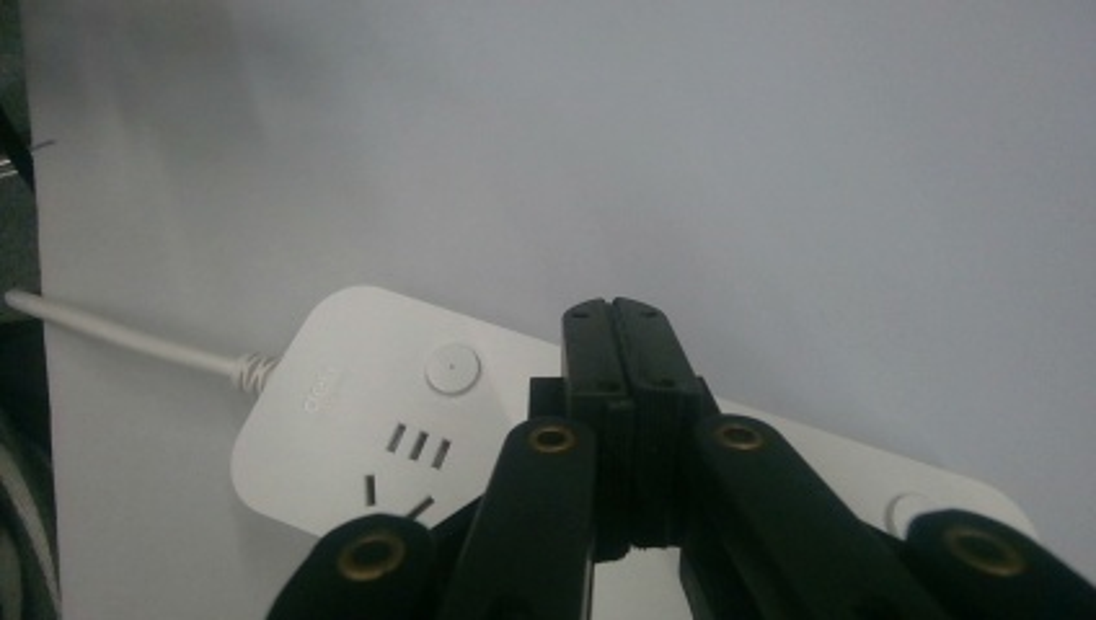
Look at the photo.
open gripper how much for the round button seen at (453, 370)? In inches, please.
0.6 inches
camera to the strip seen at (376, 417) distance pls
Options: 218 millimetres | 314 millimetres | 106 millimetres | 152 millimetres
152 millimetres
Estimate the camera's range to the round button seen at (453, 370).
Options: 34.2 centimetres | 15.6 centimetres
15.6 centimetres
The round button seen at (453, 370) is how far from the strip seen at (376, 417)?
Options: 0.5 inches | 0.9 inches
0.9 inches
